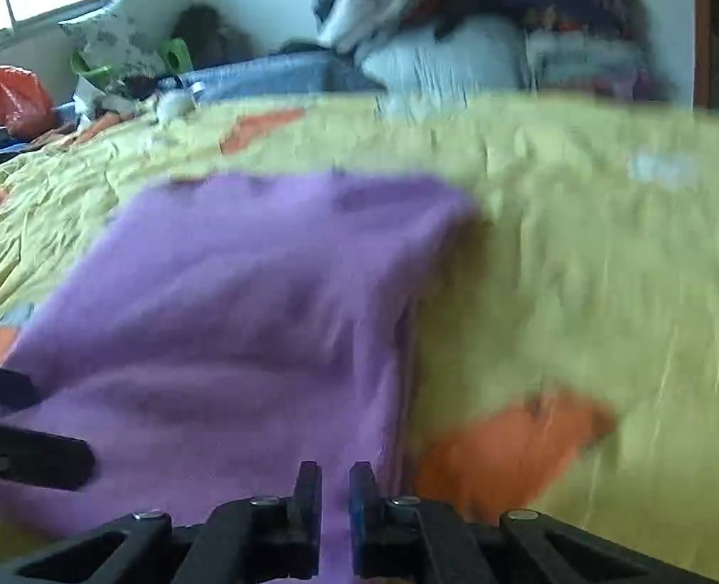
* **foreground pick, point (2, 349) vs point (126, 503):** Point (126, 503).
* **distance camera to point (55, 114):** 1416 millimeters.
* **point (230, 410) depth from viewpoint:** 197 millimeters.
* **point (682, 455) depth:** 156 millimeters.
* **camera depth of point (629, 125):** 428 millimeters.
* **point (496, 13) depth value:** 1667 millimeters.
